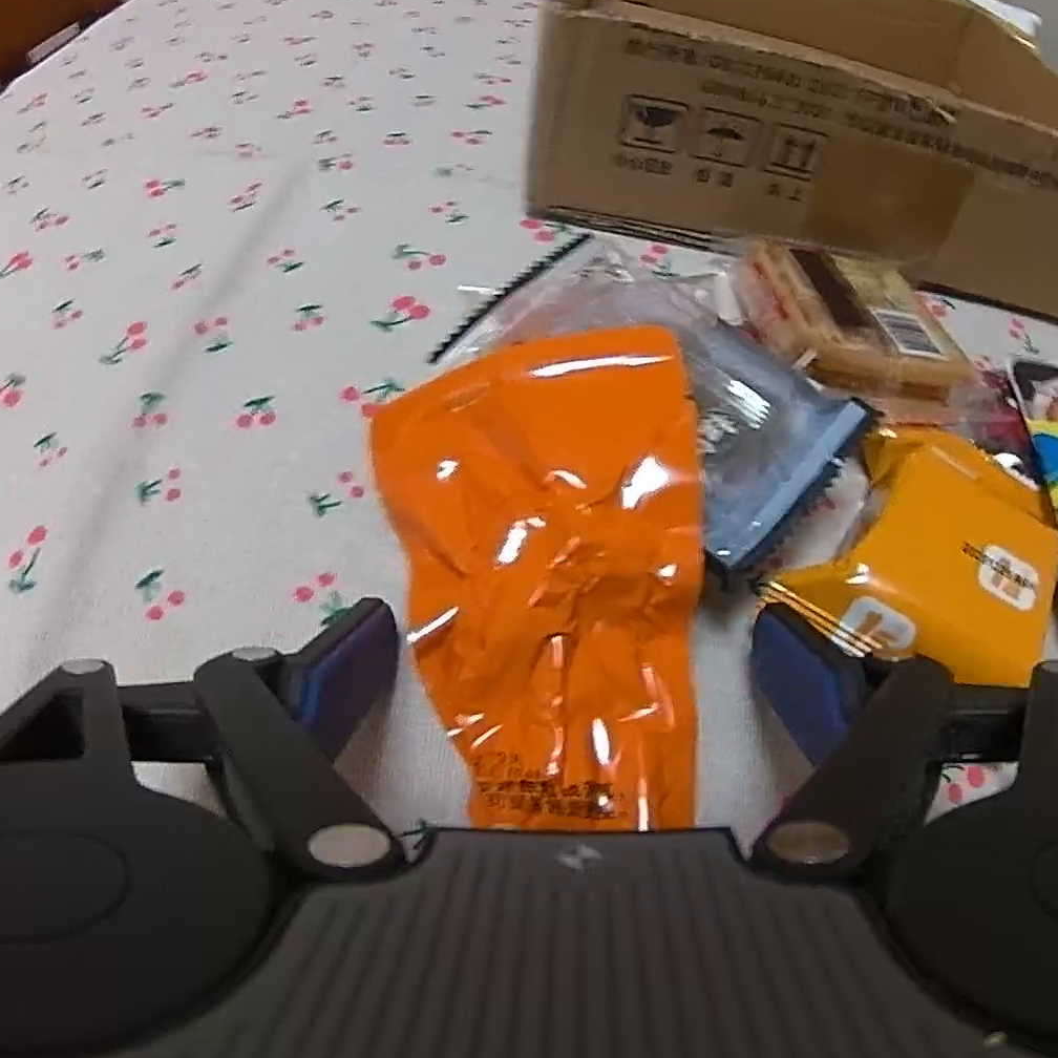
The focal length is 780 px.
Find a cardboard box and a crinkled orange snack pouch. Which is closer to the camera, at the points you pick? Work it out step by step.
Cardboard box: pixel (724, 82), depth ≈ 22.5 cm
Crinkled orange snack pouch: pixel (537, 475), depth ≈ 15.2 cm
Depths: 15.2 < 22.5
Answer: crinkled orange snack pouch
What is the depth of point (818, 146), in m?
0.239
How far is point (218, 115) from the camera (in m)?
0.298
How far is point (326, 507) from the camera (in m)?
0.180
